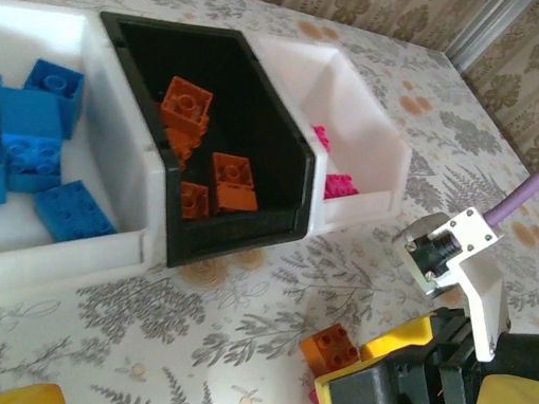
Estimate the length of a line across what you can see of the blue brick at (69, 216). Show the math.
Real size ≈ 3.3 cm
Opposite edges: (48, 230), (94, 201)
Size in pixels = √((94 − 48)² + (230 − 201)²) = 54 px
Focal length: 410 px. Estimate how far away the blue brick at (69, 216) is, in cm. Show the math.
Distance = focal length × real size ÷ size in pixels = 410 × 3.3 ÷ 54 = 25.1 cm
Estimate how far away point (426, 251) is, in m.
0.213
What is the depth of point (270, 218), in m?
0.307
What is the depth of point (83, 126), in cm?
32.0
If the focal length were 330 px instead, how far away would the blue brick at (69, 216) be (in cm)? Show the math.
Distance = focal length × real size ÷ size in pixels = 330 × 3.3 ÷ 54 = 20.2 cm
